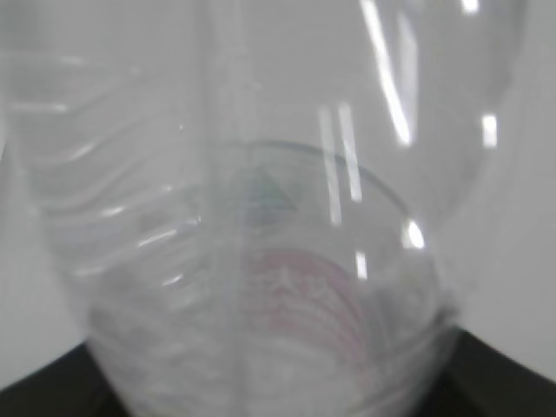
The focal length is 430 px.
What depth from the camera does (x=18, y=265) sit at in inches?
17.96

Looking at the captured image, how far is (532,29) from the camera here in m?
0.421

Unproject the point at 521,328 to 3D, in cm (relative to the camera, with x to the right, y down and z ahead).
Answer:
(18.9, 10.6, 33.6)

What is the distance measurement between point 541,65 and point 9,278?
570mm

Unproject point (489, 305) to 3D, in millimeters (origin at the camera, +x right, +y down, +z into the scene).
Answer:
(176, 94, 360)

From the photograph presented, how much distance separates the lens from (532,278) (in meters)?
0.341

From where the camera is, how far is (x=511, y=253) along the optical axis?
1.190 feet

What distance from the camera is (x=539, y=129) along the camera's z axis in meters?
0.379

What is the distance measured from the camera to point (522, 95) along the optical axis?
0.414 meters

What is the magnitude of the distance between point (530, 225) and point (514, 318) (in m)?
0.077

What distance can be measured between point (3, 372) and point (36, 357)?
0.032 m

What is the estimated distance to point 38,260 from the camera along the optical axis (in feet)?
1.492

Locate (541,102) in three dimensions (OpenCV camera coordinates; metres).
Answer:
(0.236, -0.082, 0.387)

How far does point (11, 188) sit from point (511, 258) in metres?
0.522

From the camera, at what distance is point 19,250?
0.463 m

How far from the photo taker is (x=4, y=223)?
1.563 ft
